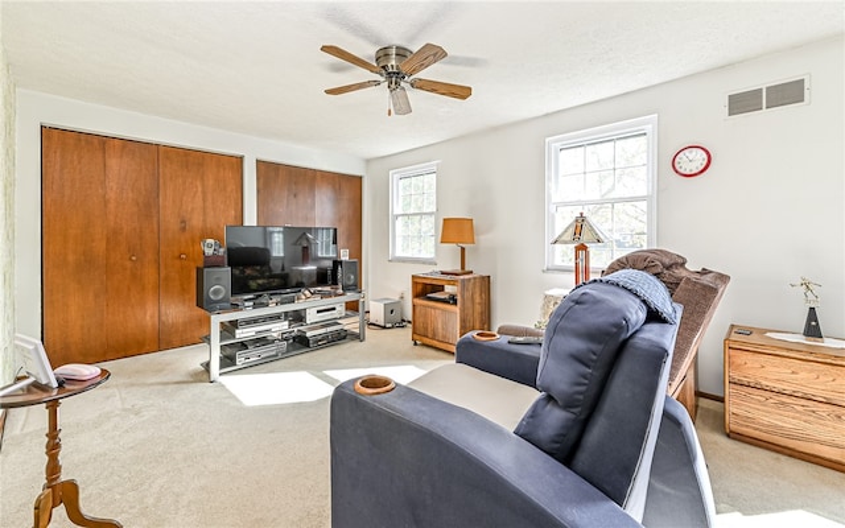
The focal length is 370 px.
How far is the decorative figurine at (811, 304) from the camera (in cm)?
210.4
